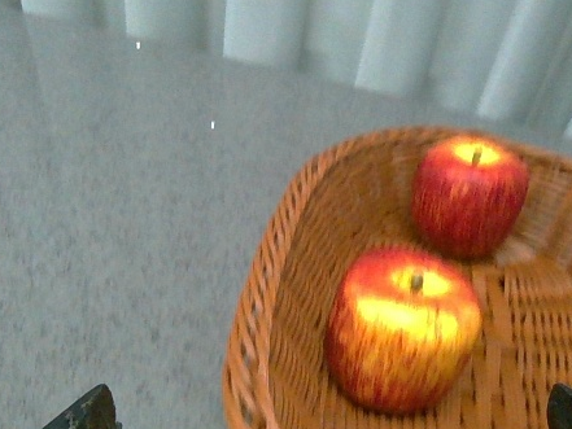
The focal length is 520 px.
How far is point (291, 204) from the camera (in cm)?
28.2
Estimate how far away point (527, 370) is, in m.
0.280
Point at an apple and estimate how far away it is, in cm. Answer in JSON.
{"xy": [404, 320], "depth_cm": 21.4}
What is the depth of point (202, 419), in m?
0.246
